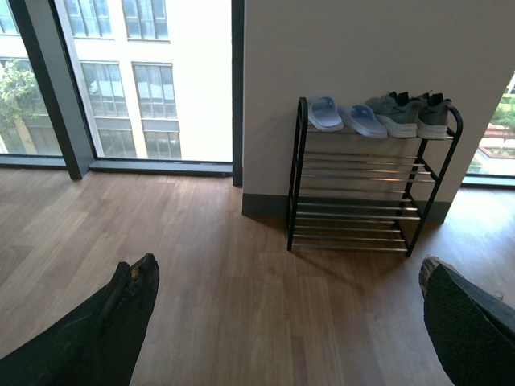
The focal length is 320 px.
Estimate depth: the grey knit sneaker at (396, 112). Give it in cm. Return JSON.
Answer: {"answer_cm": 92.3}
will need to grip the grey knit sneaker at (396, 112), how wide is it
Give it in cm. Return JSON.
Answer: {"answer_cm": 11.9}
